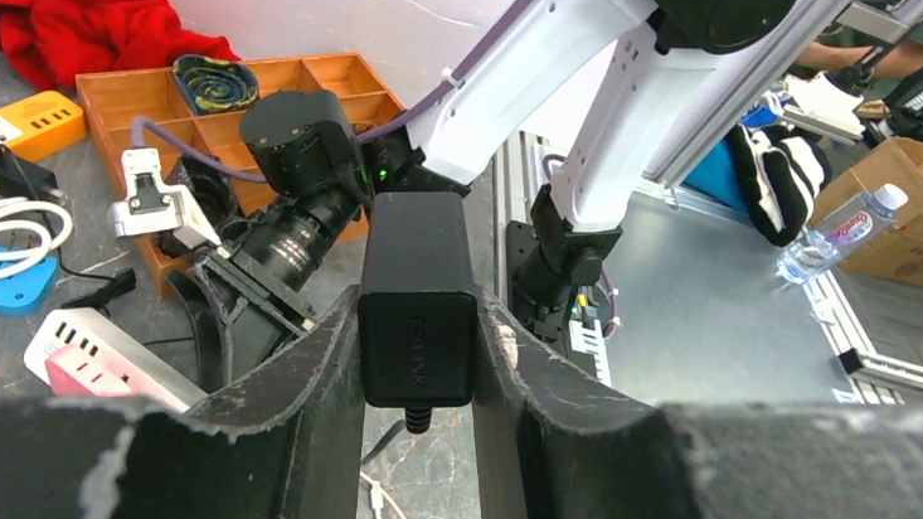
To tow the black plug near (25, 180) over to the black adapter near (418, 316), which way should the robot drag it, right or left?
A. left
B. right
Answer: B
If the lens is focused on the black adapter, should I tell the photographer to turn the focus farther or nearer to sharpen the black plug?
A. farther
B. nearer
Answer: A
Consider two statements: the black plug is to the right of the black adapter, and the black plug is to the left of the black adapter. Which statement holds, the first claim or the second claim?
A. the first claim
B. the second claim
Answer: B
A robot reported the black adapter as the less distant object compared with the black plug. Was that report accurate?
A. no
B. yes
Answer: B
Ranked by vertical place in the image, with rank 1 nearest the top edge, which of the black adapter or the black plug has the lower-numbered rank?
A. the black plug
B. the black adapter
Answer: A
